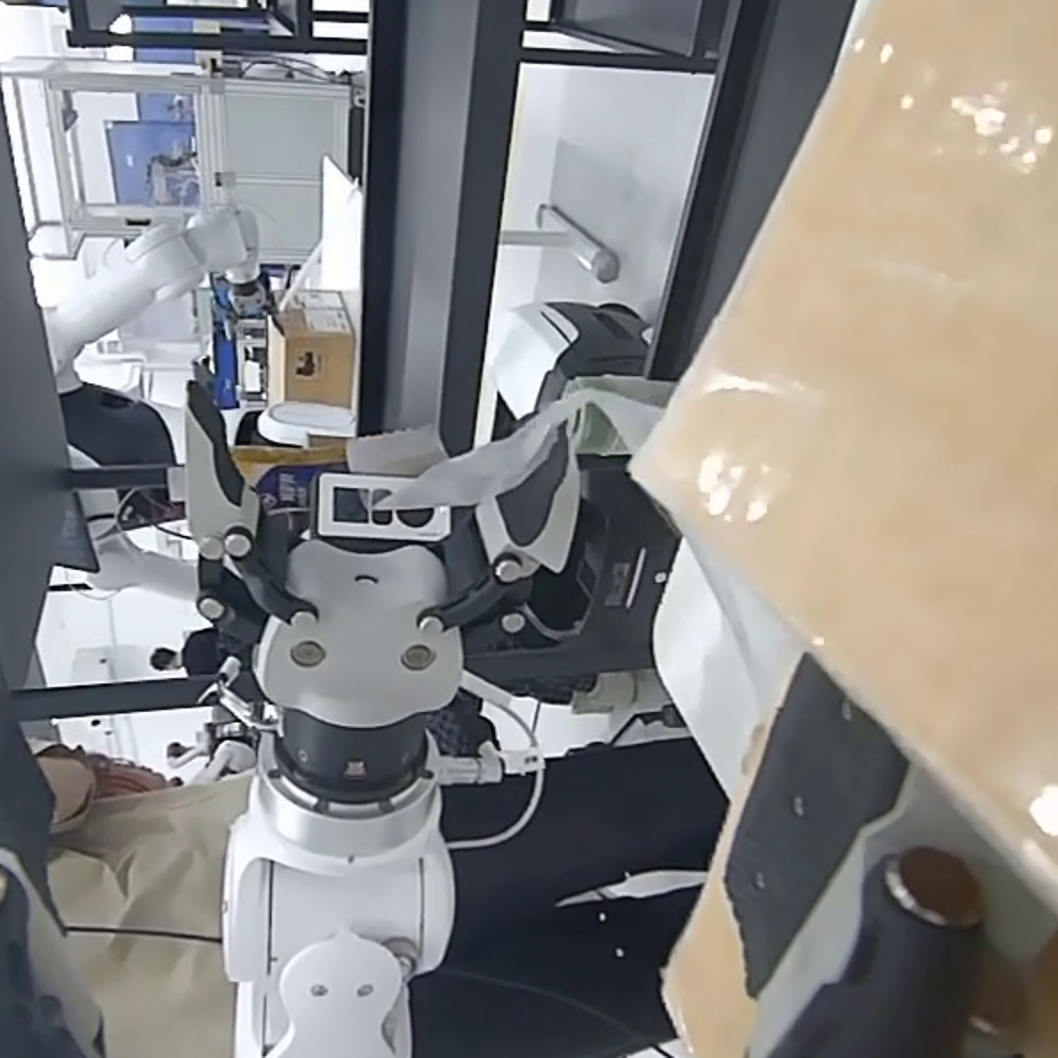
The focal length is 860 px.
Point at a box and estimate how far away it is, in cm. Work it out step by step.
Pixel: (313, 338)
Endpoints: (312, 292), (312, 405)
Apparent size = 405 − 292 = 113 px
Physical size ≈ 20.4 cm
Distance = focal length × physical size / apparent size = 860 × 20.4 / 113 = 155.3 cm
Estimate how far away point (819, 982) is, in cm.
6.9
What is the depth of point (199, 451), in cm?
26.0
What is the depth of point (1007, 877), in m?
0.072
